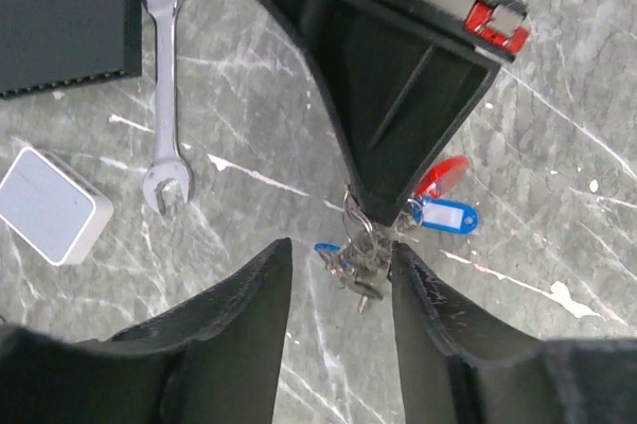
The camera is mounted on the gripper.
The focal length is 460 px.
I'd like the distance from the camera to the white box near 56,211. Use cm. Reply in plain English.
Measured from the camera, the white box near 56,211 is 40.3cm away.

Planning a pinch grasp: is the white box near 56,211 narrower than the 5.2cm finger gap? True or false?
False

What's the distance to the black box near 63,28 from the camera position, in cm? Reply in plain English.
The distance between the lens and the black box near 63,28 is 41.9cm.

